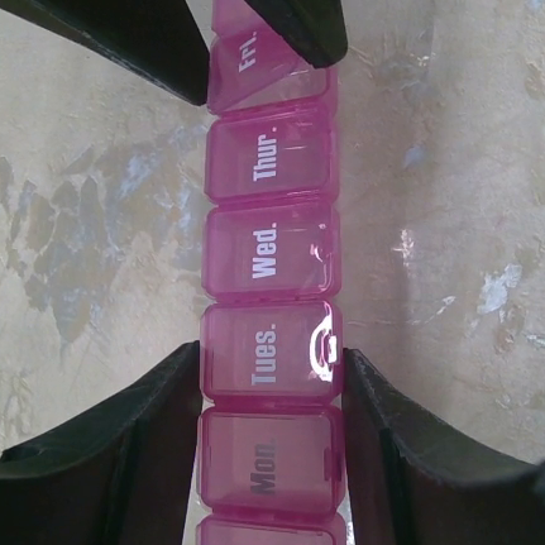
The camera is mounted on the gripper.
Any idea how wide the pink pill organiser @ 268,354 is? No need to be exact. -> I'd say 27 mm.
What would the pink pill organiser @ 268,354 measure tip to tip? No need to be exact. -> 39 mm, roughly.
